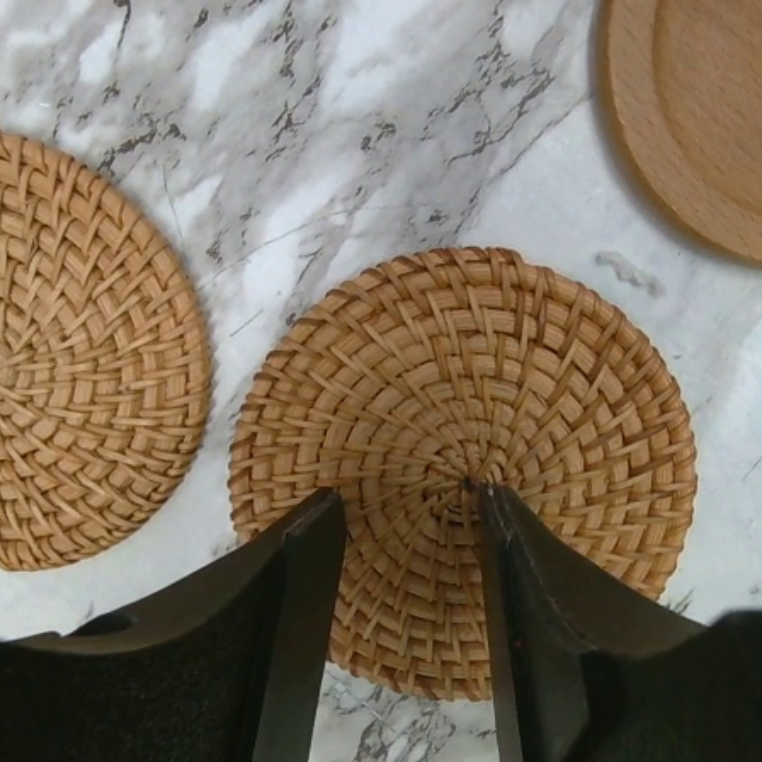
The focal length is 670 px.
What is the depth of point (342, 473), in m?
0.151
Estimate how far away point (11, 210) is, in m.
0.142
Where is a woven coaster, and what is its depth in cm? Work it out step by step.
Pixel: (51, 361)
Edge pixels: (51, 150), (51, 565)
Size in the image = 565 - 150 = 415 px
True size: about 9.3 cm
Distance from the camera = focal length * true size / size in the image = 670 * 9.3 / 415 = 15.0 cm
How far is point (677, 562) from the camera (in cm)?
16.2
